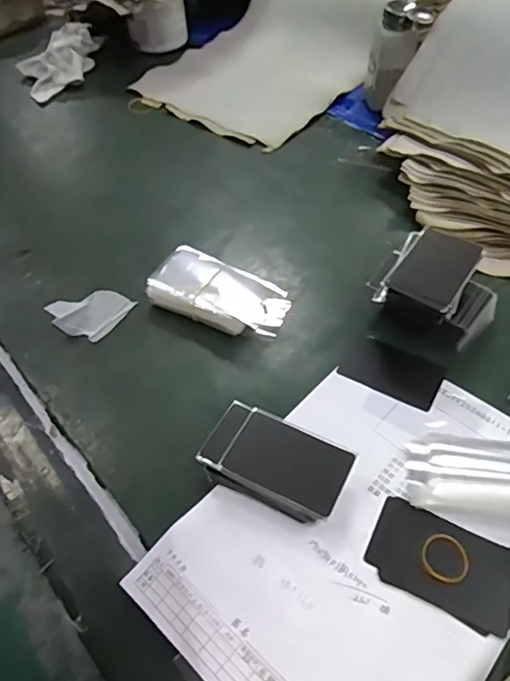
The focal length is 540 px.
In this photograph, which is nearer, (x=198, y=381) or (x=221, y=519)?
(x=221, y=519)

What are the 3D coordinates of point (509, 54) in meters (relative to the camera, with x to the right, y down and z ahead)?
(0.294, -0.330, 0.631)

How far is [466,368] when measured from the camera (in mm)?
475

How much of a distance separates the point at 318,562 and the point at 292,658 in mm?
62

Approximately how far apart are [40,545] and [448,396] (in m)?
0.345

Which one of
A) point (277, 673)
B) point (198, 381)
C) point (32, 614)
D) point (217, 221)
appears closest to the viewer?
point (277, 673)

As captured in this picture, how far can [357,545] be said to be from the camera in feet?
1.253

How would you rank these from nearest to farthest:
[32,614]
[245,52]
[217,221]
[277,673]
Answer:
[277,673] < [217,221] < [245,52] < [32,614]

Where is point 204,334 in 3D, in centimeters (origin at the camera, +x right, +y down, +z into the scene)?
(-4.8, -0.6, 51.2)

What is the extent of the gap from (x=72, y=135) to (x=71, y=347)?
0.401m

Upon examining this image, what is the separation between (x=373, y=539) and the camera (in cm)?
38.4

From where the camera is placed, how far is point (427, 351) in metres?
0.491

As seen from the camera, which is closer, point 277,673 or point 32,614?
point 277,673

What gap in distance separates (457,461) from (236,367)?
0.658ft

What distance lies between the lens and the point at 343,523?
392 mm

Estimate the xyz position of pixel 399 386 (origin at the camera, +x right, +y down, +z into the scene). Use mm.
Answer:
(125, 40, 471)

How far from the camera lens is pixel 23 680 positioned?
3.320ft

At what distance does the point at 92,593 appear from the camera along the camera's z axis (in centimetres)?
37.8

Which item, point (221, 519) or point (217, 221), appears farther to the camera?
point (217, 221)

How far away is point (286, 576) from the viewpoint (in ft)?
1.213

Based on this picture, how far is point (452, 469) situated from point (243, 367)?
194mm

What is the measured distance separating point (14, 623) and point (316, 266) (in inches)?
38.05

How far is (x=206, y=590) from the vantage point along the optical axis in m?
0.364
